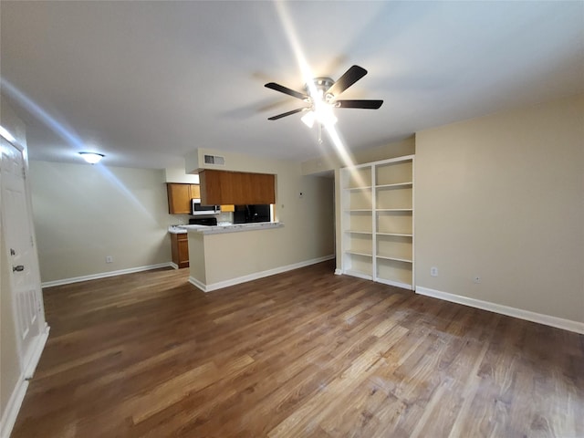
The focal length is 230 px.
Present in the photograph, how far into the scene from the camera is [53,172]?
431cm

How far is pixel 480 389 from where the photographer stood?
1668mm

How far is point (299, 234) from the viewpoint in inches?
207

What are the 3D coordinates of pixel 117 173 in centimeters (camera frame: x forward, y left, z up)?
(496, 383, 99)

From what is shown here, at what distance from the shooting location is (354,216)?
461cm

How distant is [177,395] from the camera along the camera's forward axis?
1.68 metres

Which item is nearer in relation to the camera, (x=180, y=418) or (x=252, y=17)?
(x=252, y=17)

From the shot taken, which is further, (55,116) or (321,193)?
(321,193)

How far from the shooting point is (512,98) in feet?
7.45

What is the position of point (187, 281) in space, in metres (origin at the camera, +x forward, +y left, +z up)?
(4.39, 2.03, -1.21)

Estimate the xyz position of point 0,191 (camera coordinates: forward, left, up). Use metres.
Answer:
(1.70, 2.19, 0.21)

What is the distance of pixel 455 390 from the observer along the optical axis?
1664 millimetres

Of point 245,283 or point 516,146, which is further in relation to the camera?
point 245,283

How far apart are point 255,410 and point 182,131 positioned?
3.05 metres

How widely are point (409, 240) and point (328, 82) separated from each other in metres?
2.99

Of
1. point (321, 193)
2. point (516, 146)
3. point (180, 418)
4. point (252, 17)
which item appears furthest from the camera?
point (321, 193)

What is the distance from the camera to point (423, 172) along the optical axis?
130 inches

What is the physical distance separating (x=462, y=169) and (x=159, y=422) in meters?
3.95

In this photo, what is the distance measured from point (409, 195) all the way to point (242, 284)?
129 inches

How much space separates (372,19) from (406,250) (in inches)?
134

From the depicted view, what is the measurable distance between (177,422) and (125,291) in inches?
128

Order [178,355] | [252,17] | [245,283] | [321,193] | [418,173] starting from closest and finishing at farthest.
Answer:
[252,17] → [178,355] → [418,173] → [245,283] → [321,193]

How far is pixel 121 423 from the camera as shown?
1.46m
